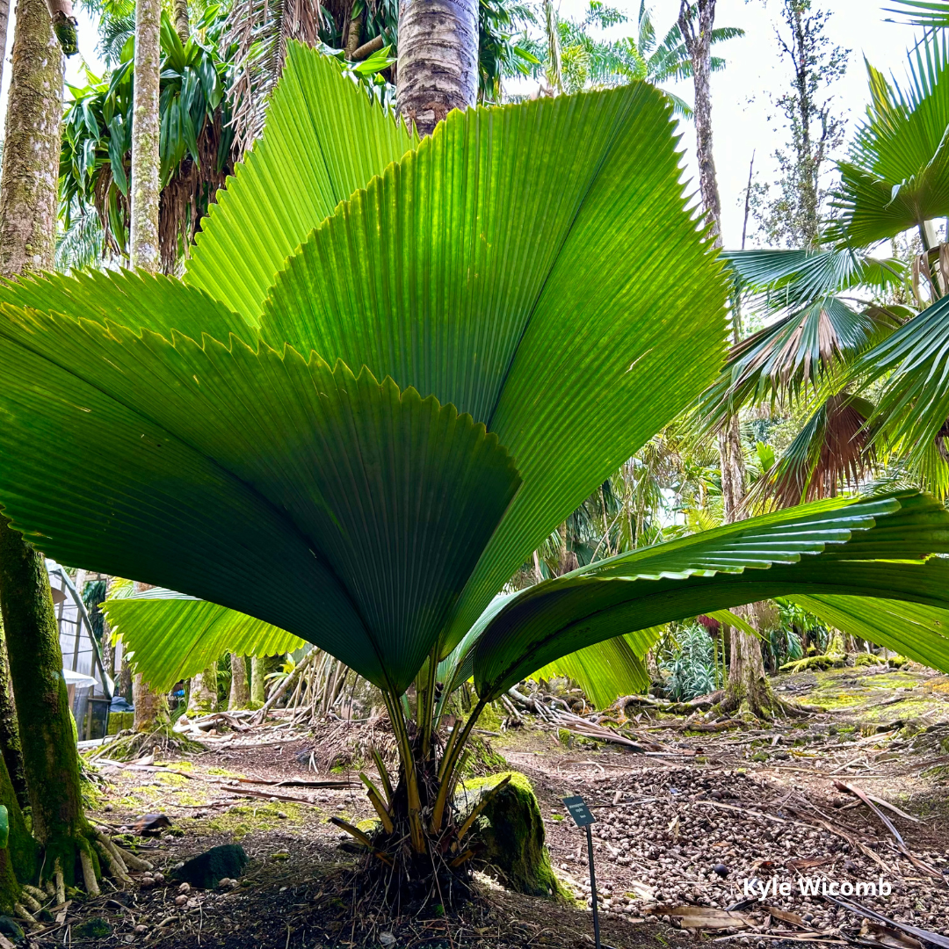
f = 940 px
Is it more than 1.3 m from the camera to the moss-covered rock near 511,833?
Yes.
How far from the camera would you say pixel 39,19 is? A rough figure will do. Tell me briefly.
Roughly 3.1 m from the viewpoint.
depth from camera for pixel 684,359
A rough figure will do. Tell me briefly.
2.4 m from the camera.
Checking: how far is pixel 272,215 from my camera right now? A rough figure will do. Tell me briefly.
That's 2.5 m.
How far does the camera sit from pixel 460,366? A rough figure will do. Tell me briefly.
I'd say 2.3 m.
